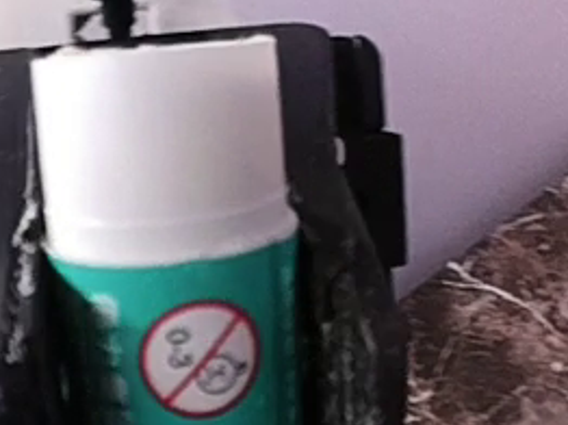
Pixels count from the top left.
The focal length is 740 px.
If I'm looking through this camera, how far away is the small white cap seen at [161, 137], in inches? 2.1
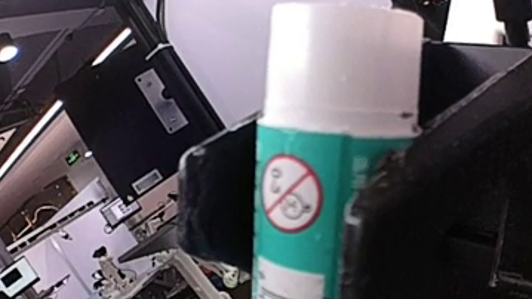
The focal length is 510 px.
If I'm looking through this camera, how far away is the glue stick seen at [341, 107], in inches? 2.5
